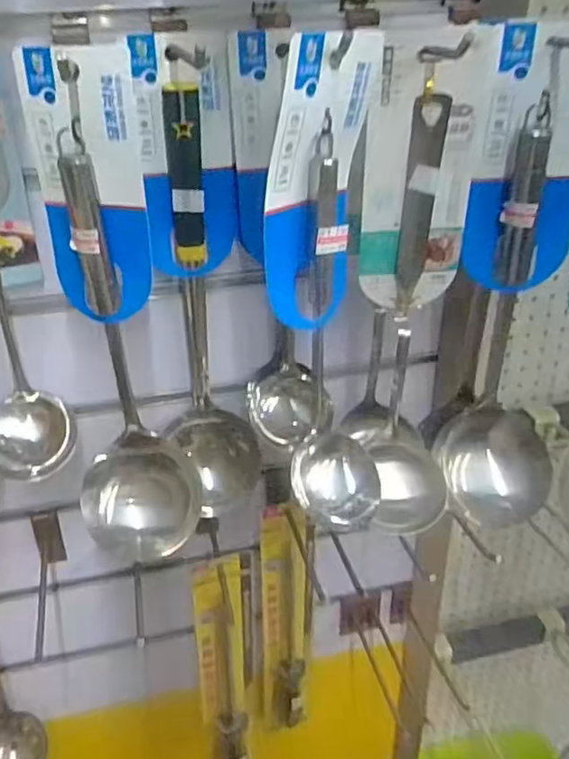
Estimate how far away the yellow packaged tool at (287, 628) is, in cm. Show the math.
Edge pixels: (287, 502), (285, 726)
Real size parallel to the image plane ≈ 23.9 cm
Size in the image = sqrt((287 - 285)^2 + (726 - 502)^2) = 224 px
Focal length ≈ 600 px
Depth = focal length * real size / size in the image = 600 * 23.9 / 224 = 64.0 cm
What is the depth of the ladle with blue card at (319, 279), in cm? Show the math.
Edge pixels: (322, 31), (319, 524)
Real size parallel to the image plane ≈ 31.8 cm
Size in the image = sqrt((322 - 319)^2 + (524 - 31)^2) = 493 px
Depth = focal length * real size / size in the image = 600 * 31.8 / 493 = 38.7 cm
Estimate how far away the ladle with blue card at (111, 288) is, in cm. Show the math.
Edge pixels: (74, 45), (152, 564)
Real size parallel to the image plane ≈ 36.6 cm
Size in the image = sqrt((152 - 74)^2 + (564 - 45)^2) = 525 px
Depth = focal length * real size / size in the image = 600 * 36.6 / 525 = 41.8 cm
